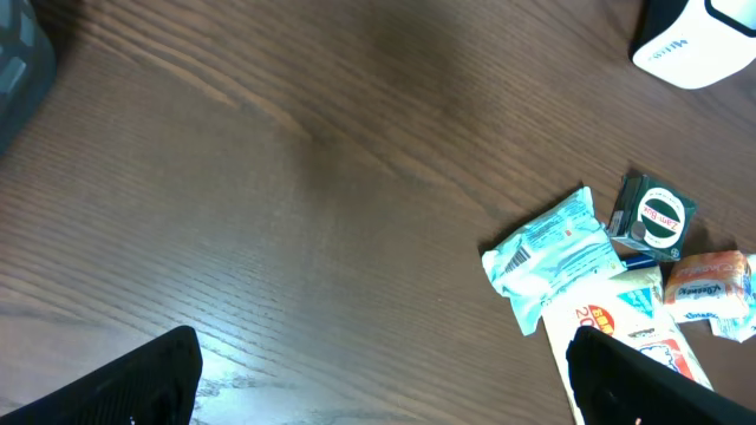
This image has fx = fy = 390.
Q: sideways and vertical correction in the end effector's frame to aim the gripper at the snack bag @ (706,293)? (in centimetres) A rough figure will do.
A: right by 27 / down by 13
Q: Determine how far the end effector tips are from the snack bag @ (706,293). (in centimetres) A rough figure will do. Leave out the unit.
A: 35
